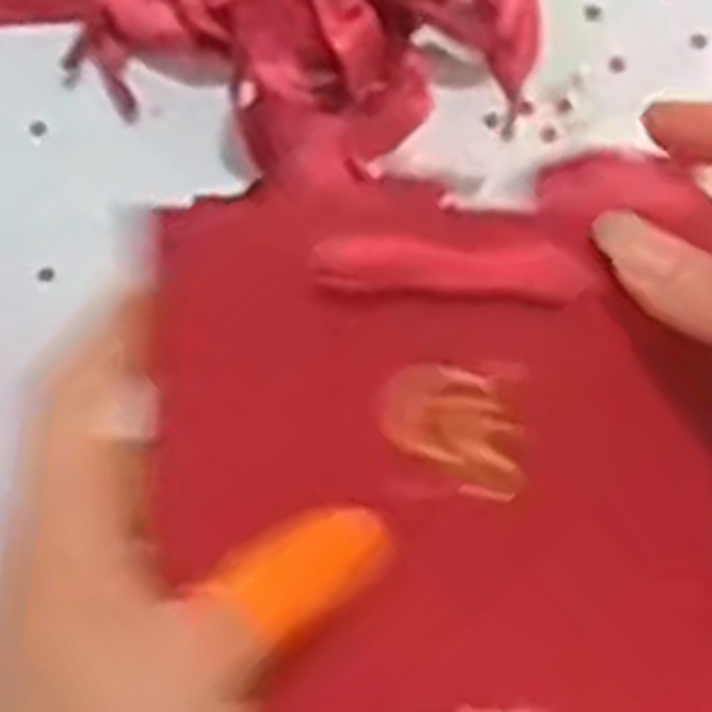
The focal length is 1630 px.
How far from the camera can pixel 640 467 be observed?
37.7cm

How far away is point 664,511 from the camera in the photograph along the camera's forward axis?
378 millimetres

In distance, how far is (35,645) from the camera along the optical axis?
1.085 feet

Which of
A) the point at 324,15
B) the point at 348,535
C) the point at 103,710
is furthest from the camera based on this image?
the point at 324,15

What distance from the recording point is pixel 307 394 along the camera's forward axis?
0.367m

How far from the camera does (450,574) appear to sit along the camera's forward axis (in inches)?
14.68

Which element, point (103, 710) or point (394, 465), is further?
point (394, 465)

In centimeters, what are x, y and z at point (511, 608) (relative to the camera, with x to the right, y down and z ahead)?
(3.6, 5.8, 37.5)

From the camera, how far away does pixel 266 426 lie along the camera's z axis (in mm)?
366

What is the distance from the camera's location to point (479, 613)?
374mm

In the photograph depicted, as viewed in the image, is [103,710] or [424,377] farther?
[424,377]

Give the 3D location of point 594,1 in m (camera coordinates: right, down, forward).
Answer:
(0.076, -0.114, 0.519)

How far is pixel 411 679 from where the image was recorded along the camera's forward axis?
1.212ft

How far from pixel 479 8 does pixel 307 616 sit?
0.762ft

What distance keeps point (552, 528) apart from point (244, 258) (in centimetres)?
9.4

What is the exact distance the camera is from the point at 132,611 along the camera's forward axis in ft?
1.107

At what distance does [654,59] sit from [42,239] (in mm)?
201

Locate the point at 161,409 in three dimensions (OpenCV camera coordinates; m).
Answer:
(-0.042, 0.012, 0.362)

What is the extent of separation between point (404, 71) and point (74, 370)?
0.198 m

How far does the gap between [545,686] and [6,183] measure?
0.253 meters

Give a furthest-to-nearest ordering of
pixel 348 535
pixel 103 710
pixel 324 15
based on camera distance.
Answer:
pixel 324 15 > pixel 348 535 > pixel 103 710

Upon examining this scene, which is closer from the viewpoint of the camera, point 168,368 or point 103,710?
point 103,710
